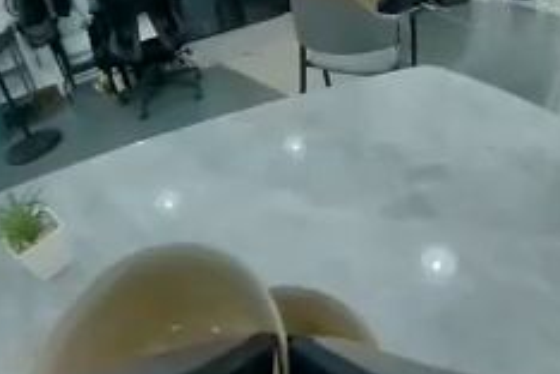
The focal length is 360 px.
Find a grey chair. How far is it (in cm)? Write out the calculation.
Position in the image: (345, 32)
Edge pixels: (299, 37), (401, 25)
Apparent span = sqrt((401 - 299)^2 + (37 - 25)^2) = 103 px
True span ≈ 38.9 cm
Distance from the camera = focal length * true span / apparent span = 360 * 38.9 / 103 = 136.0 cm
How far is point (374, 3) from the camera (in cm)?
342.6
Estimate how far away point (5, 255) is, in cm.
34.4
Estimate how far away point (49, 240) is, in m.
0.299
